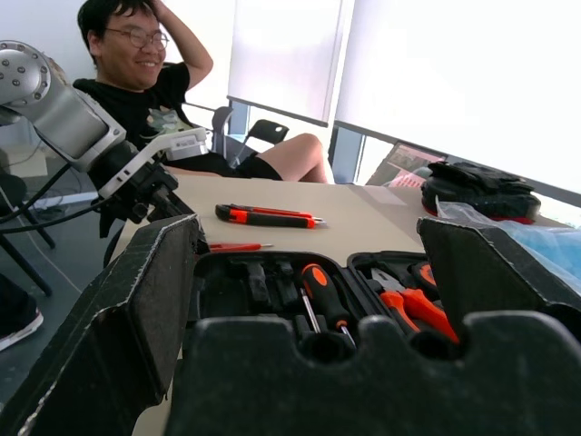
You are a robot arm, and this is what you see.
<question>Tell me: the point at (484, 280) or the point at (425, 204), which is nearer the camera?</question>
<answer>point at (484, 280)</answer>
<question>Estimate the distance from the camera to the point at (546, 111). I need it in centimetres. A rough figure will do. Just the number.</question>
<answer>88</answer>
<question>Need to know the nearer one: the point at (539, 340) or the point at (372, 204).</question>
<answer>point at (539, 340)</answer>
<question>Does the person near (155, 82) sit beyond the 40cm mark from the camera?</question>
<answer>Yep</answer>
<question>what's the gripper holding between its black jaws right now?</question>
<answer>nothing</answer>
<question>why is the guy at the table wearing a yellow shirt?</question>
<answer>his shirt is black, not yellow</answer>
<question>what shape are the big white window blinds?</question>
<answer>rectangular</answer>
